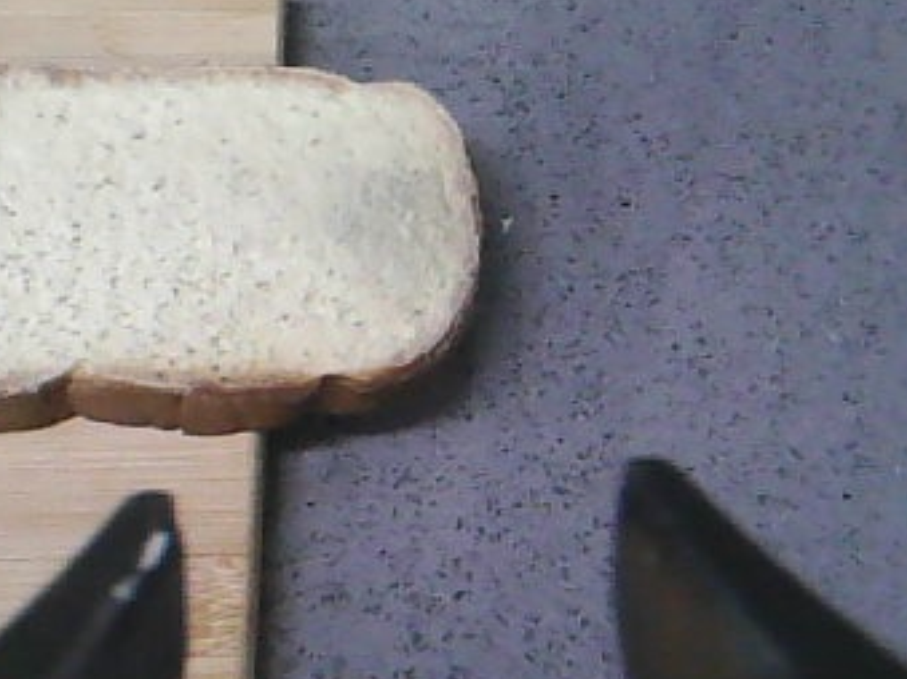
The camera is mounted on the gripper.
### Along the gripper's pointing direction, how far is the fingertip plane from the bread?
207 mm

### what's the side-to-side gap from the fingers to the bread
left 55 mm

